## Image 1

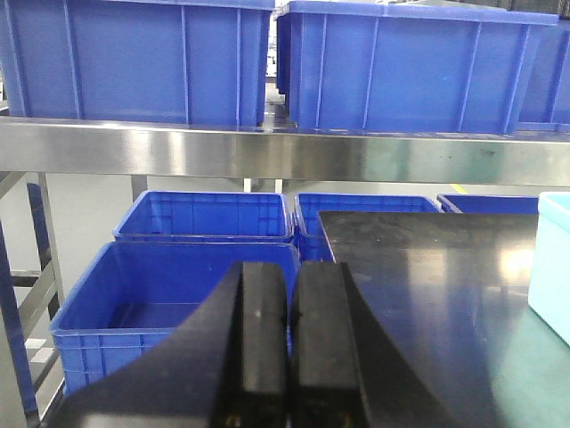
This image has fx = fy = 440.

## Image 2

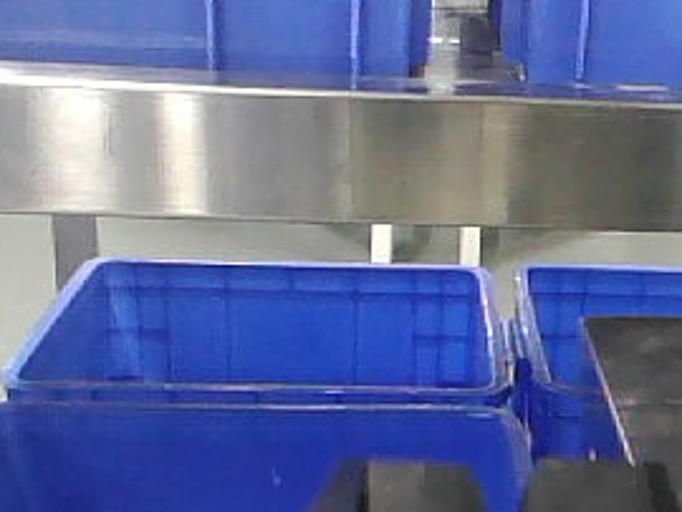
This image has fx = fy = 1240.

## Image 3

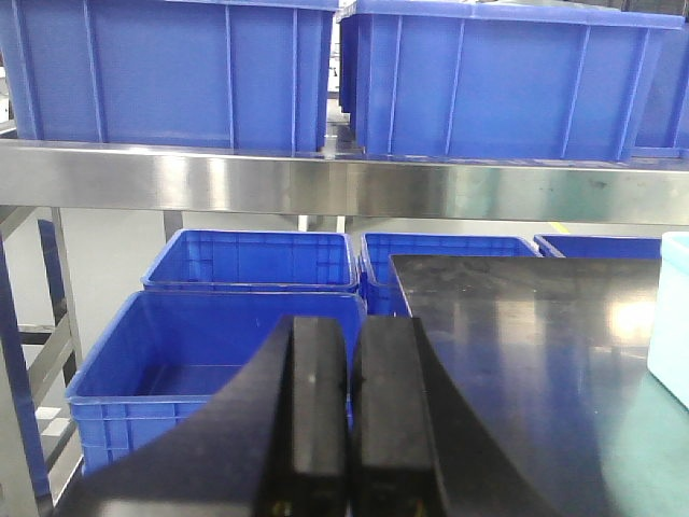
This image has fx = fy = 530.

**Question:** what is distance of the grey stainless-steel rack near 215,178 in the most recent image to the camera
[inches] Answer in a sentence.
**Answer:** The distance between the camera and the grey stainless-steel rack near 215,178 in the most recent image comes out to 20.8 in.

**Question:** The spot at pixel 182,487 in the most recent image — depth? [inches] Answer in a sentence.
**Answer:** The photo places the spot at pixel 182,487 in the most recent image at a depth of 2.4 in.

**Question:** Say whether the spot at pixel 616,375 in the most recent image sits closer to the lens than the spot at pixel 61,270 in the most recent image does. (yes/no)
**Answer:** Yes.

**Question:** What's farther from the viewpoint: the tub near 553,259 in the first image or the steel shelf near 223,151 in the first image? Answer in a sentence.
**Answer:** In terms of distance to the camera, between the tub near 553,259 in the first image and the steel shelf near 223,151 in the first image the larger belongs to the steel shelf.

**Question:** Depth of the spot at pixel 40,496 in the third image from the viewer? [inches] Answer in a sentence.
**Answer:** Looking through the camera, the spot at pixel 40,496 in the third image is about 26.2 in away.

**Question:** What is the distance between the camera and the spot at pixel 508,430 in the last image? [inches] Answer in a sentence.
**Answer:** Along the camera's viewing axis, the spot at pixel 508,430 in the last image is 12.7 in out.

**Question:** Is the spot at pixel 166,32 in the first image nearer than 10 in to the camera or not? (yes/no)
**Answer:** No.

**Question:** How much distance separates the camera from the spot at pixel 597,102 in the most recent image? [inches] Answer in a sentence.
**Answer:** The spot at pixel 597,102 in the most recent image appears at a camera distance of 23.3 in.

